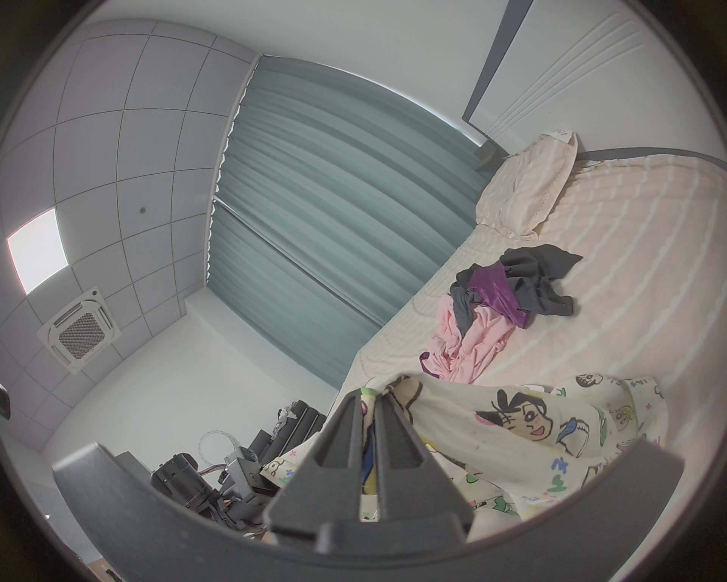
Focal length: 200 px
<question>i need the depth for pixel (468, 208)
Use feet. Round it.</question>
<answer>That's 4ft.</answer>
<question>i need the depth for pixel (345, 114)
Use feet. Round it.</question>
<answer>That's 4ft.</answer>
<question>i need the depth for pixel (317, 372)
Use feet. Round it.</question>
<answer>That's 9ft.</answer>
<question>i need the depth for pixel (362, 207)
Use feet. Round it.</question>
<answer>That's 5ft.</answer>
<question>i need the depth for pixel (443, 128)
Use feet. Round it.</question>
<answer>That's 4ft.</answer>
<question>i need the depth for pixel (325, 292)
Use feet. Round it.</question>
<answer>That's 7ft.</answer>
